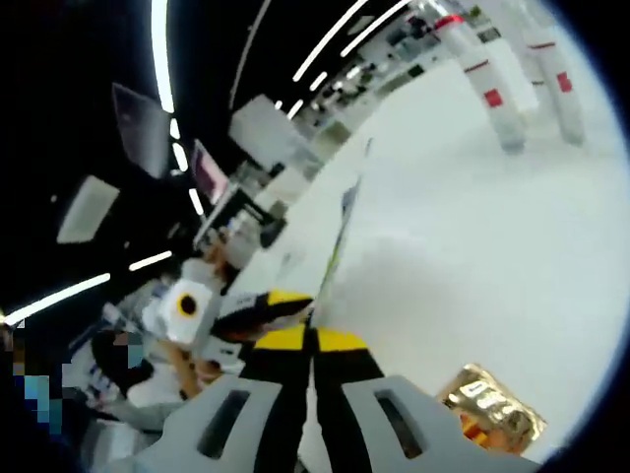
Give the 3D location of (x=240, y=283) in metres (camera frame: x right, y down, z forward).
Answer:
(-0.188, 0.123, 0.516)

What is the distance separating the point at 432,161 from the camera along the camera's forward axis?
0.722ft

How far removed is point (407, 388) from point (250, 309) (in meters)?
0.191

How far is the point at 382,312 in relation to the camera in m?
0.147

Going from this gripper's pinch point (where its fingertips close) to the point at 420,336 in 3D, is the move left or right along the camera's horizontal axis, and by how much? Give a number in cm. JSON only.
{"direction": "right", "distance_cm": 5.7}

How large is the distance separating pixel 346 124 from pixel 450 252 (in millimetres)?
3176

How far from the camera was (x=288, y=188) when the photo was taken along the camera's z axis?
85.94 inches

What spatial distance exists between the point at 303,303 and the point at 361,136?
601mm

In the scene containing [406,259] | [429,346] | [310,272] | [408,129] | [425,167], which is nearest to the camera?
[429,346]

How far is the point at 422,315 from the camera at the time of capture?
0.118 m

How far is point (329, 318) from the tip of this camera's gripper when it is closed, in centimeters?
6.5

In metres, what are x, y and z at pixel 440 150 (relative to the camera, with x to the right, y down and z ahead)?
(0.168, -0.113, 0.221)

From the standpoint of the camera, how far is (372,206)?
0.885 ft

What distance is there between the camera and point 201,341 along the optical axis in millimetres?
190

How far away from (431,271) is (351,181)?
11.58 inches

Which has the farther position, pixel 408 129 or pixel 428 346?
pixel 408 129

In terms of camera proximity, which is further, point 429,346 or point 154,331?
point 154,331

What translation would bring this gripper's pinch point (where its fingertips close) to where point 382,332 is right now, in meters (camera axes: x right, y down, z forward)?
(0.039, 0.014, 0.006)

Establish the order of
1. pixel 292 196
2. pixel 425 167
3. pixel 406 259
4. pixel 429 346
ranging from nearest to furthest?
pixel 429 346 → pixel 406 259 → pixel 425 167 → pixel 292 196

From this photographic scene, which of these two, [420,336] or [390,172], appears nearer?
[420,336]

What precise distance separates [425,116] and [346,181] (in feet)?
0.732

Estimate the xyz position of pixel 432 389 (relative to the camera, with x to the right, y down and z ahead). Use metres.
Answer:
(0.066, 0.084, 0.077)

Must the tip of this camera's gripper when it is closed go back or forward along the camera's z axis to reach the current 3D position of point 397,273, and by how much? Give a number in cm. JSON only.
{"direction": "forward", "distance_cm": 3.5}

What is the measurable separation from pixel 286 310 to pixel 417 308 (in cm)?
13.1

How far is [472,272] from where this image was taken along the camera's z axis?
0.106 metres

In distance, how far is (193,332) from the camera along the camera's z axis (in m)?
0.182

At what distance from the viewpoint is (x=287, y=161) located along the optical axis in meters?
4.142
